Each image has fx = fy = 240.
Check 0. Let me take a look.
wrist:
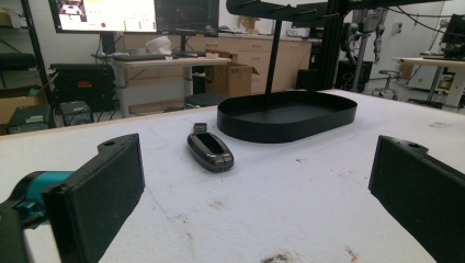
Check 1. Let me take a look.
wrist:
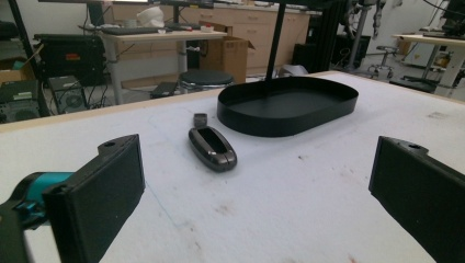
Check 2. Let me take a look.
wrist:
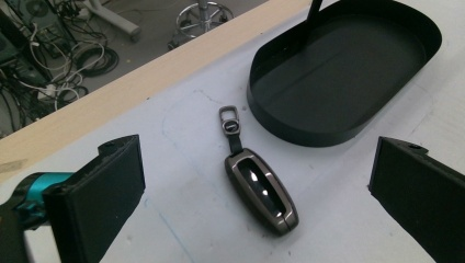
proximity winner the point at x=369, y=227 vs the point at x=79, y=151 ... The point at x=369, y=227
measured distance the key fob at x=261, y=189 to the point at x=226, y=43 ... 10 inches
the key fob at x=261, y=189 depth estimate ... 9 inches
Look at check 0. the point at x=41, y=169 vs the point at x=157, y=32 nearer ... The point at x=41, y=169
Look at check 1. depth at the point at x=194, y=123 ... 14 inches
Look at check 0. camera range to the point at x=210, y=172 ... 10 inches
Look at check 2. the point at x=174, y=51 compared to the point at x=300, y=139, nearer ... The point at x=300, y=139
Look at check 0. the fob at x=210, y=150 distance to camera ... 11 inches
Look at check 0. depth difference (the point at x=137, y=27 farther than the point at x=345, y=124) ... 47 inches
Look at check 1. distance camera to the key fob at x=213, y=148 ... 11 inches
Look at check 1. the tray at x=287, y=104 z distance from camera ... 18 inches
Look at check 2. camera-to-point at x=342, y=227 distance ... 8 inches
